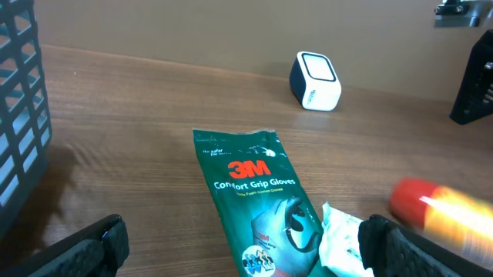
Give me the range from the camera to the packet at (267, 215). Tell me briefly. About 11.1 inches from the camera.
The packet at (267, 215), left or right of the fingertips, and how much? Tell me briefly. About 0.9 inches to the right, I think.
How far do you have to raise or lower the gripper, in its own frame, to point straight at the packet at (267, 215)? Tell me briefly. The gripper should go 5.1 inches down.
